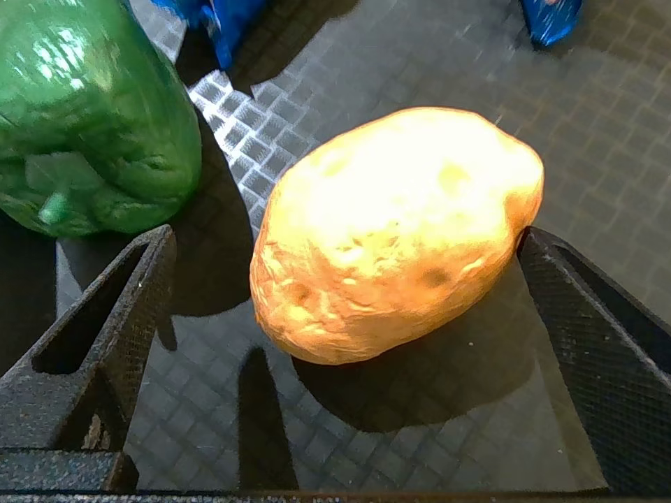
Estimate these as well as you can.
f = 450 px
### Is the green pepper near (x=59, y=119) farther from the camera than the spot at pixel (x=209, y=362), or is it the other way around?
That's the spot at pixel (x=209, y=362).

### How far would I have to move to get from the dark ribbed tray near (x=632, y=140) to the green pepper near (x=59, y=119) in a straight line, in cm? Roughly is fine.
20 cm

### Is the dark ribbed tray near (x=632, y=140) further away from the camera than the potato near (x=387, y=231)? Yes or no?
yes

### Checking: how far is the spot at pixel (x=208, y=250) from the spot at pixel (x=368, y=234), in cm? Roughly is fine.
Somewhere around 9 cm.

### The spot at pixel (x=602, y=83) vs the spot at pixel (x=35, y=28), which is nearer the lens?
The spot at pixel (x=35, y=28).

### Where along the depth axis is the spot at pixel (x=208, y=250), counting from the camera, in cm? Roughly is fine.
That's 17 cm.

### At what distance from the camera does the spot at pixel (x=5, y=107) appear, in cm? Roughly is fine.
I'd estimate 12 cm.

